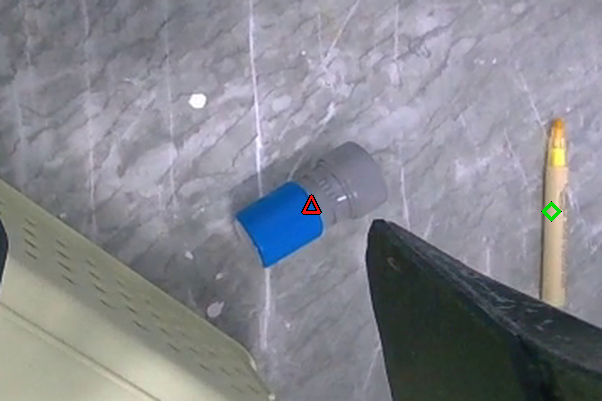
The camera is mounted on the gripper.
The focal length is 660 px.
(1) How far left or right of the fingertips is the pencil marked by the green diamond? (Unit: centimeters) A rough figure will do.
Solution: Close to 18 cm to the right.
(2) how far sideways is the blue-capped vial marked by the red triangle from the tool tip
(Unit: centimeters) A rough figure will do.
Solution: From here, 4 cm to the right.
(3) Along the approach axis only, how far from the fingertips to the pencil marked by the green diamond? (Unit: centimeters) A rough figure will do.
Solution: Looks like 12 cm.
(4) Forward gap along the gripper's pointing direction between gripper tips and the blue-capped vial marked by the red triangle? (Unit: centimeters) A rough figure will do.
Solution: Still 9 cm.
